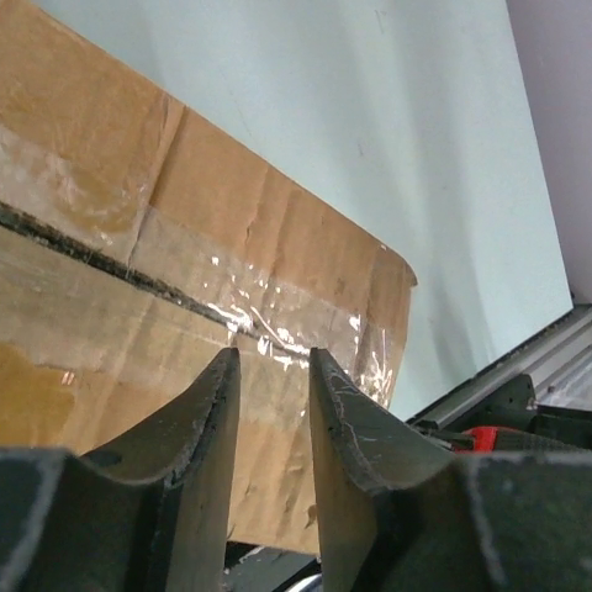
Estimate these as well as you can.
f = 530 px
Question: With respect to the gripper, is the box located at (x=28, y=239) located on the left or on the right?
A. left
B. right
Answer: A.

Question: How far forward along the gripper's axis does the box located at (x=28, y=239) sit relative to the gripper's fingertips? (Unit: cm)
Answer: 2.1 centimetres

